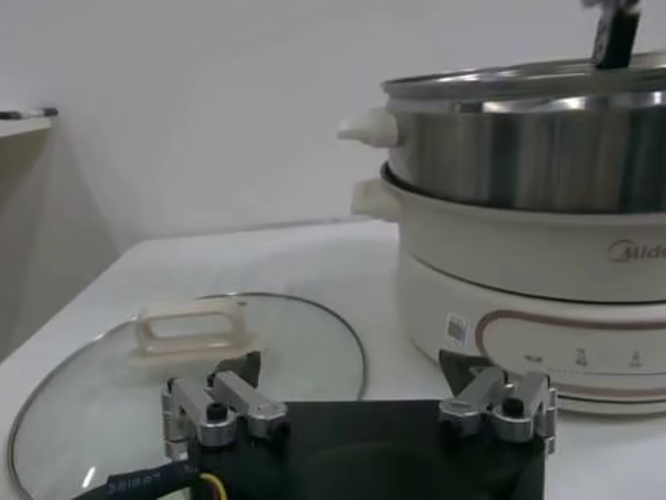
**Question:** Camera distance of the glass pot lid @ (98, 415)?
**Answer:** ~13.7 inches.

